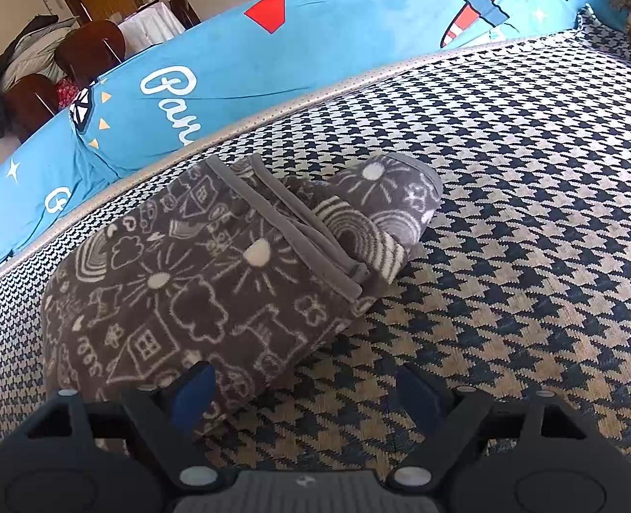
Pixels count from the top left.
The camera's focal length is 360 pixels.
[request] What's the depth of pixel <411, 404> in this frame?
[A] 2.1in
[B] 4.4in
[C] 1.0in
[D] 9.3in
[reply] B
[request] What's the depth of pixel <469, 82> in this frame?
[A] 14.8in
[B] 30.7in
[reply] A
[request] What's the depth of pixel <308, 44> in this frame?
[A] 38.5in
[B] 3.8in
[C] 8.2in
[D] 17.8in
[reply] D
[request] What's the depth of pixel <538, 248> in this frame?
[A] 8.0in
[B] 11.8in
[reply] A
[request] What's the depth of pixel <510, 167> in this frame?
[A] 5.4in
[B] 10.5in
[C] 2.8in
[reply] B
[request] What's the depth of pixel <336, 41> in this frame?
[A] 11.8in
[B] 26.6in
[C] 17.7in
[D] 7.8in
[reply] C
